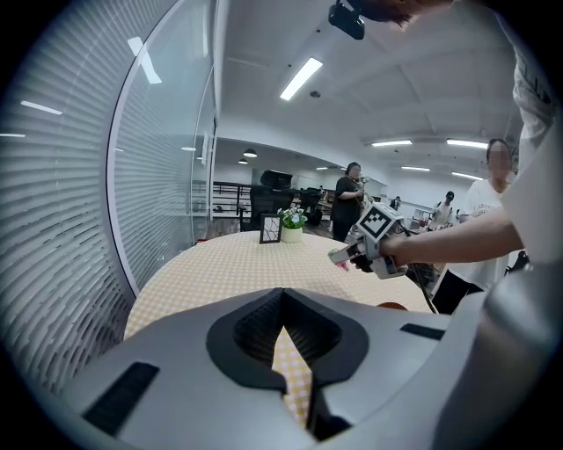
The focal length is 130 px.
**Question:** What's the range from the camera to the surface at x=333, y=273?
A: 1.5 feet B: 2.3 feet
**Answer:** A

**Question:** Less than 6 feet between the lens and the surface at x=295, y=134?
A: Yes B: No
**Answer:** B

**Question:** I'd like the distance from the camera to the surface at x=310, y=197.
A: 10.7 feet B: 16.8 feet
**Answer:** A

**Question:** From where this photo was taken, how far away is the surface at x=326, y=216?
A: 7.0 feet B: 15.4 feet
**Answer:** B

